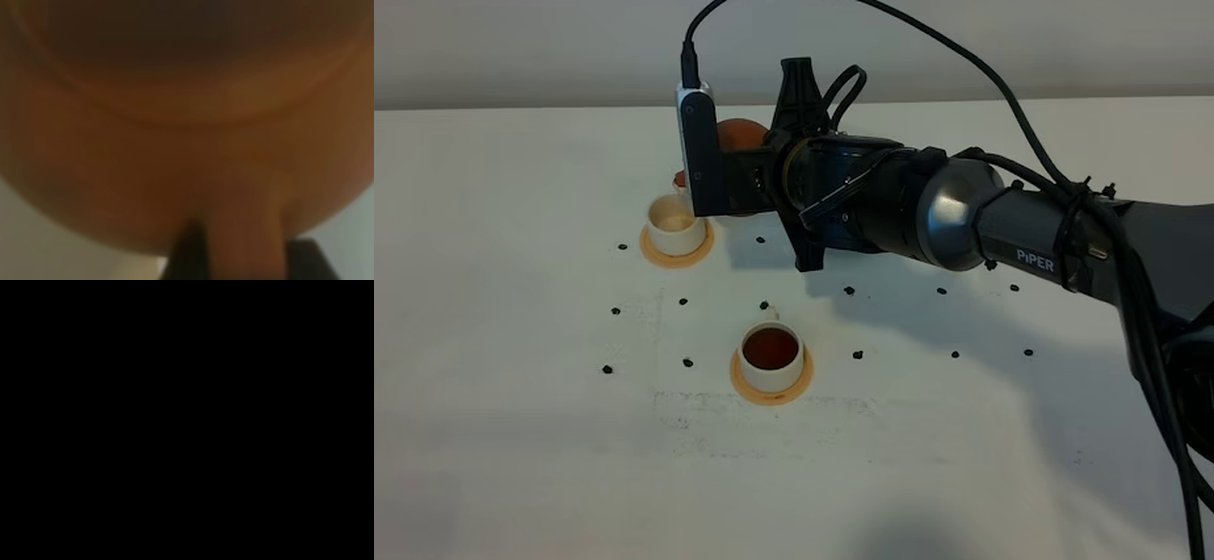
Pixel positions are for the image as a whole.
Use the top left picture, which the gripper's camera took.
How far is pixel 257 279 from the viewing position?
100 millimetres

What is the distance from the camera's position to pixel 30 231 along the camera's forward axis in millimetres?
234

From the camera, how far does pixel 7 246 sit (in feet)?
0.75

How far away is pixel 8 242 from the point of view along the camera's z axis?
0.23m
